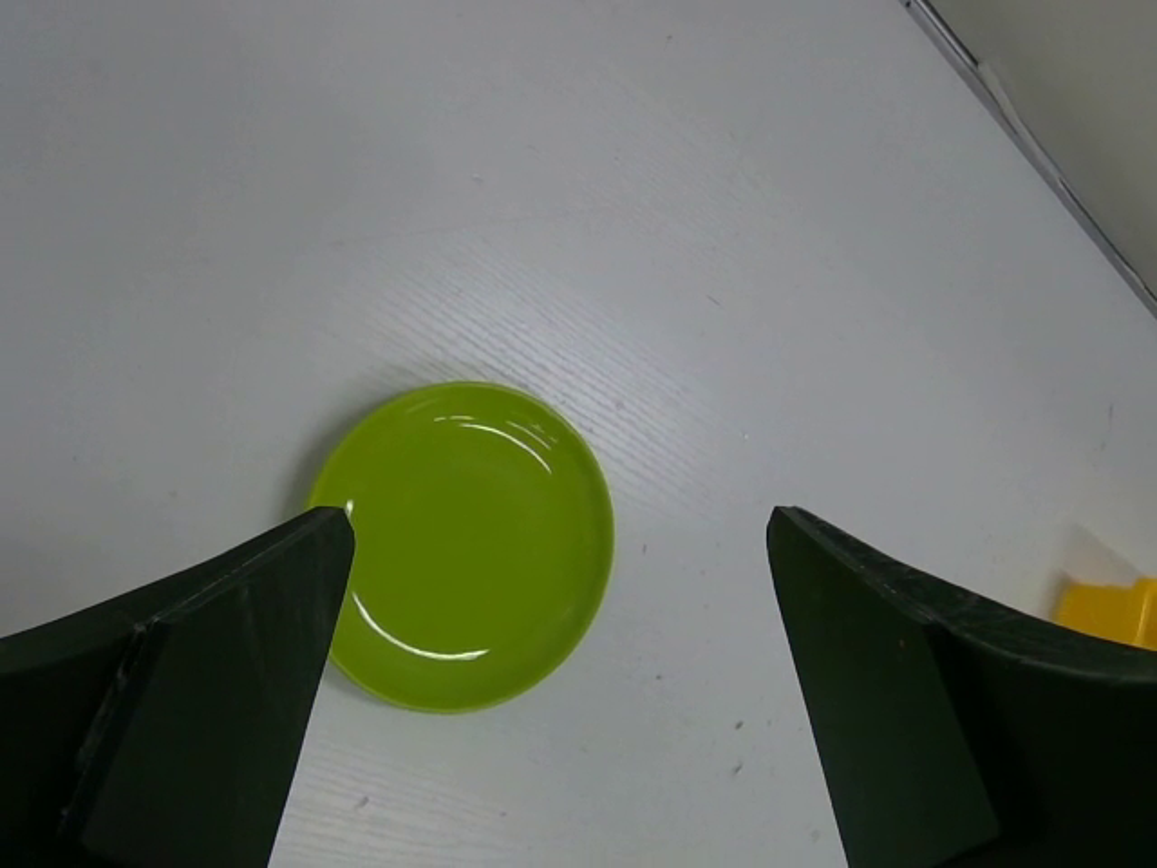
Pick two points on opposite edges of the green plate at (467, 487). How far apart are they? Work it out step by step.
Actual size ≈ 15.0 cm
Opposite edges: (443, 386), (488, 705)
Size in pixels = √((488 - 443)² + (705 - 386)²) = 322 px
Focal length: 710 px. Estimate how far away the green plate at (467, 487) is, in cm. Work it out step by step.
Depth = focal length · actual size / size in pixels = 710 · 15.0 / 322 = 33.1 cm
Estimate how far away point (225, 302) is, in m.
0.286
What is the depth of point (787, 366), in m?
0.435
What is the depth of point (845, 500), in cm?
46.1
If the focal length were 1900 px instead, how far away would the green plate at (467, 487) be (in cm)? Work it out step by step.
Depth = focal length · actual size / size in pixels = 1900 · 15.0 / 322 = 88.5 cm
